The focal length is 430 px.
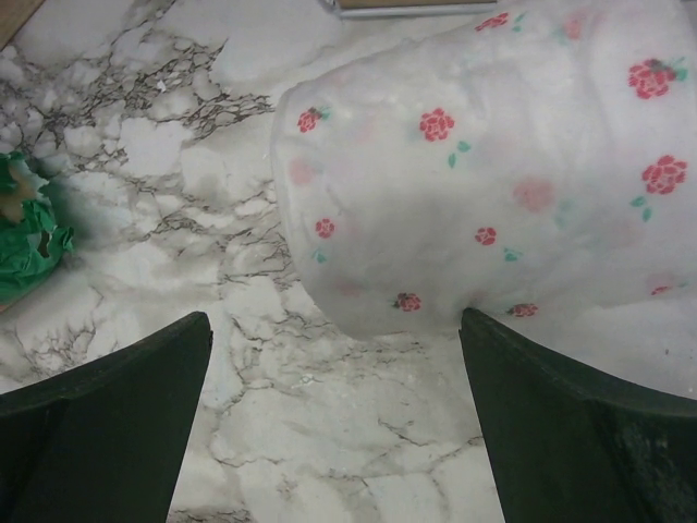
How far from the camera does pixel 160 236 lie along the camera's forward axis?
0.29 m

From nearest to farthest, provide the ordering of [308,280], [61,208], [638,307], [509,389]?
[509,389] → [308,280] → [638,307] → [61,208]

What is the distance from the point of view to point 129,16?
0.964 ft

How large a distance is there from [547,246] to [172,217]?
245mm

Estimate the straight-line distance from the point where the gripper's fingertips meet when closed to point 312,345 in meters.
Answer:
0.11

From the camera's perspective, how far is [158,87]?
288 millimetres

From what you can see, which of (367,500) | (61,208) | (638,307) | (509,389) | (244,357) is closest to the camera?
(509,389)

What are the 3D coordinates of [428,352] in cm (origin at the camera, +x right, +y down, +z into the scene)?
(4.2, 4.8, 23.0)

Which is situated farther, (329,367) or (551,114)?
(329,367)

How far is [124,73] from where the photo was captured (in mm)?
298

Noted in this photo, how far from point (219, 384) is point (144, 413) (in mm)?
191

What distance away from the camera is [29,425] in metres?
0.07

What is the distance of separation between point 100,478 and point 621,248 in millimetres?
136

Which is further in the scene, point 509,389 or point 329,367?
point 329,367

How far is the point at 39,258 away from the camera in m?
0.28

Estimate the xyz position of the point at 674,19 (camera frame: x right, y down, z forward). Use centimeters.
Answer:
(7.9, -5.9, 10.3)

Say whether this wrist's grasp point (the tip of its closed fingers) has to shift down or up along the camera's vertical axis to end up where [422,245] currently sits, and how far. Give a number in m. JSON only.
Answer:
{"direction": "up", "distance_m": 0.025}

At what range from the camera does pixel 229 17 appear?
10.41 inches

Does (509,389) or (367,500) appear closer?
(509,389)

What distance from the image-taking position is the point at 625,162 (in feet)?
0.34

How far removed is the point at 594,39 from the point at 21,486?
151 mm

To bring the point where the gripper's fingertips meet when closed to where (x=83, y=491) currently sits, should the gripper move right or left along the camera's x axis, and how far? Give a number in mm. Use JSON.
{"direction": "left", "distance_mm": 44}

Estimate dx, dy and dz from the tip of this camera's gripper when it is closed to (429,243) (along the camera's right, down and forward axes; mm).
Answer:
(30, -26, -21)

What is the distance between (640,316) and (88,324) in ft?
1.18

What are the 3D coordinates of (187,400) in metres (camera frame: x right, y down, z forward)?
(-0.049, 0.041, 0.126)

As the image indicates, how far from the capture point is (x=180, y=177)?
28.5 cm

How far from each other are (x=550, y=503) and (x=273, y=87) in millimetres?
246
